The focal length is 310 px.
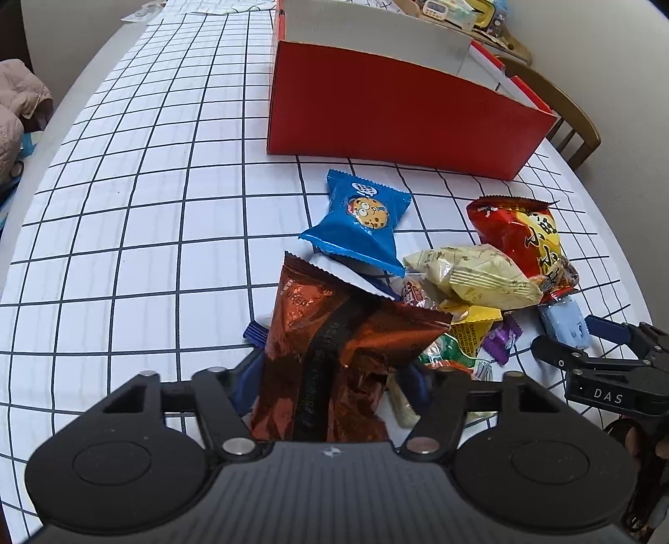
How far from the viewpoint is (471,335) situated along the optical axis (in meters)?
0.173

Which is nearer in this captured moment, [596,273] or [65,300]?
[65,300]

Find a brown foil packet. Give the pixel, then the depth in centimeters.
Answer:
[335, 347], 12.0 centimeters

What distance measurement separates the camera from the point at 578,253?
29.4cm

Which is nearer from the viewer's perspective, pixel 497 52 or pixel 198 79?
pixel 198 79

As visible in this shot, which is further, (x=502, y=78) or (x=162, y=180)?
(x=502, y=78)

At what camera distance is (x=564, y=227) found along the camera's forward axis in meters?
0.312

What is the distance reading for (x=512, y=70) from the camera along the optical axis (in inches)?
28.25

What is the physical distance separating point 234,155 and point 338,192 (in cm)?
10.5

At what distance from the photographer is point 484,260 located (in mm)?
174

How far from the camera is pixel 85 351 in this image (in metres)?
0.149

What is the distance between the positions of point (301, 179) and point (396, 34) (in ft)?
0.932

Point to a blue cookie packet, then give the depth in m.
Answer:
(359, 222), 0.194 m

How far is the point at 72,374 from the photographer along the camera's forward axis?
5.51 inches

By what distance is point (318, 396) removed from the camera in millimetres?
120

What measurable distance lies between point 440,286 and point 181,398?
0.513 feet

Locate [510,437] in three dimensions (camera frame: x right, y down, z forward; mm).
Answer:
(41, 36, 56)

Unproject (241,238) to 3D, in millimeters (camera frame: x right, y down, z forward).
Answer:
(-63, -28, 212)

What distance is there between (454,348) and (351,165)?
0.184 meters
